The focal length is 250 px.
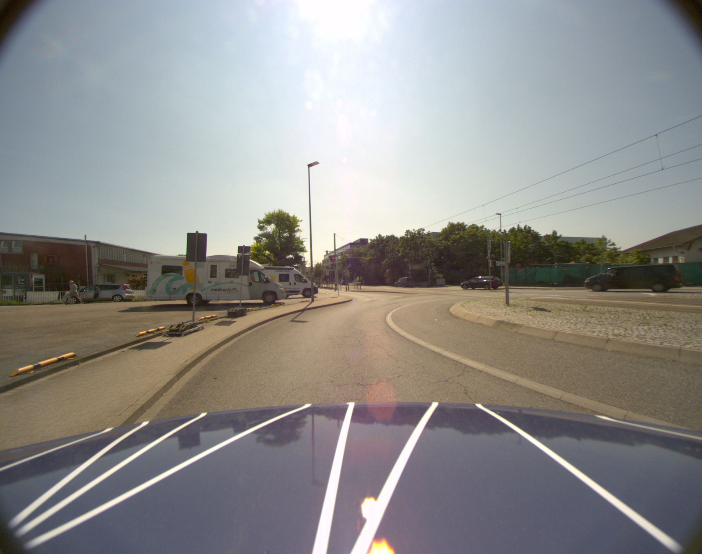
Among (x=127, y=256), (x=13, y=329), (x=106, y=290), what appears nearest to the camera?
(x=13, y=329)

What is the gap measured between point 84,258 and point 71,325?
37789 millimetres

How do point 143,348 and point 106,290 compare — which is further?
point 106,290

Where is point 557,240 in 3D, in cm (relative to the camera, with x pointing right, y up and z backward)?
(4559, 877, -5488)

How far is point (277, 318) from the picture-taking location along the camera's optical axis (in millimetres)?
10490

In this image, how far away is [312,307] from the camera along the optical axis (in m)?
14.1

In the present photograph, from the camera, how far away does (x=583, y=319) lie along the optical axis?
7.08 metres

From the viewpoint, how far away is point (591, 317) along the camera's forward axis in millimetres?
7316

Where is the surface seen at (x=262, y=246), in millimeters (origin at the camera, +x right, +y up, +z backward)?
(-15203, 5644, -41652)

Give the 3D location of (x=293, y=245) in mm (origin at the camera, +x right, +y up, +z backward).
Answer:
(-10134, 5879, -42229)

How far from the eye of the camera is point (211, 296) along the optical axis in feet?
43.4

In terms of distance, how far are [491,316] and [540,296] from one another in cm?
1195

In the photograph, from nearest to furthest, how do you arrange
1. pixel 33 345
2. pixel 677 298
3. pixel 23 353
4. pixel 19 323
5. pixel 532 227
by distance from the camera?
pixel 23 353
pixel 33 345
pixel 19 323
pixel 677 298
pixel 532 227

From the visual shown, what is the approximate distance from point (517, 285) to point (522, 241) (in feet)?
73.0

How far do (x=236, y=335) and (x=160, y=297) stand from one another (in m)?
8.06

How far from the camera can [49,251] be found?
3270cm

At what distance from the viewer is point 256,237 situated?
130 feet

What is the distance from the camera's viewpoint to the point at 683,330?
213 inches

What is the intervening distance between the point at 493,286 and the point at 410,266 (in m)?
21.1

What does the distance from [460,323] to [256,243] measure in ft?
126

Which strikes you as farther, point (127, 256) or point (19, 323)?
point (127, 256)

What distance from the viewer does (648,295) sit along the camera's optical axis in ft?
48.4
